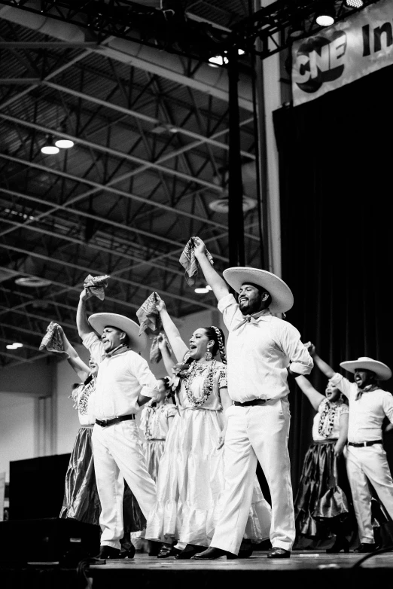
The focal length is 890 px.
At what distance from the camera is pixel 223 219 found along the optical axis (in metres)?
16.8

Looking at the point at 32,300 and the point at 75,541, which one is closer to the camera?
the point at 75,541

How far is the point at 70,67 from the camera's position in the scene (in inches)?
506

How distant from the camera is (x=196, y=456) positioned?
17.6 feet

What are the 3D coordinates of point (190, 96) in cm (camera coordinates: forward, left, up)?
(1341, 9, 299)

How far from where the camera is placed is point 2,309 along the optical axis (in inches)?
878

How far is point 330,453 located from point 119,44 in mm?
6113

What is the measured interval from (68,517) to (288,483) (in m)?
2.31

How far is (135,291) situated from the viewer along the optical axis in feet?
69.6

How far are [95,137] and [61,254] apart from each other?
5147 mm

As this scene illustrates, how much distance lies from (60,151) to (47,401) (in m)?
11.9

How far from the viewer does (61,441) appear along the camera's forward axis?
23938 mm

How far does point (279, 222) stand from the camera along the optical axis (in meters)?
9.55

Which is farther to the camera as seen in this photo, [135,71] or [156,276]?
[156,276]

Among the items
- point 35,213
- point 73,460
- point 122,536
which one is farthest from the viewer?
point 35,213

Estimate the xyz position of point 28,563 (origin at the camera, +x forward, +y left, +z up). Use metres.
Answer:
(6.26, 1.18, -1.90)

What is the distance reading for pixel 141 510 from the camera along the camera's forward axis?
5.89 meters

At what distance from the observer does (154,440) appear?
336 inches

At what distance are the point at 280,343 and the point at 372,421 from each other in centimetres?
317

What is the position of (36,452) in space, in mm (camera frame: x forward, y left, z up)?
(25000, 4517, -4454)

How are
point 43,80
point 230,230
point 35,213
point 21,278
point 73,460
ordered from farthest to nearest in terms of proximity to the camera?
point 21,278, point 35,213, point 43,80, point 230,230, point 73,460

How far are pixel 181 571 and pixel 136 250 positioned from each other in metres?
15.5

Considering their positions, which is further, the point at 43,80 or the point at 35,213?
the point at 35,213
